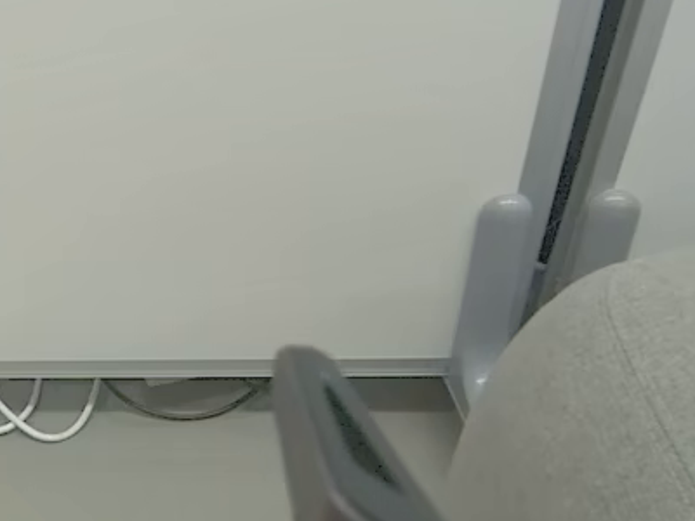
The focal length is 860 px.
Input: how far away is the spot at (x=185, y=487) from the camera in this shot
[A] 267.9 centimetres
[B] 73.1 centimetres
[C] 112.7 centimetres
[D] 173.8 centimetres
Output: B
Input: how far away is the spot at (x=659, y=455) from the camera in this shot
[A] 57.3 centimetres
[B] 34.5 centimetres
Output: B
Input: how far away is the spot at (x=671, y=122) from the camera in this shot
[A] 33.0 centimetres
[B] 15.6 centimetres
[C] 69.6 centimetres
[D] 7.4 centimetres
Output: C
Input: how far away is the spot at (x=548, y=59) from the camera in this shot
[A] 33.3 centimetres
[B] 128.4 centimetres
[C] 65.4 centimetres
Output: C
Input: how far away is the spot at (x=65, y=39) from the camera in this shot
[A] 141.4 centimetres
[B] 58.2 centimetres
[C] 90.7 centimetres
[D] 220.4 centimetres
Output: B
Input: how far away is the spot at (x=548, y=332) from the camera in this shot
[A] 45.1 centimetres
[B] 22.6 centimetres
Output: A
